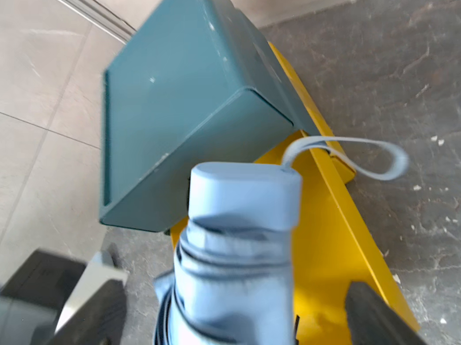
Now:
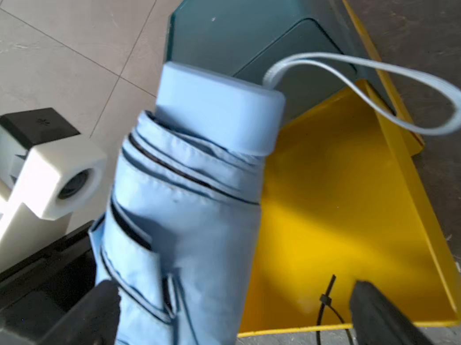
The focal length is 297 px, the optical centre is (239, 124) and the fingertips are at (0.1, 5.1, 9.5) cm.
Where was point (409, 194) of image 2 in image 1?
[347, 223]
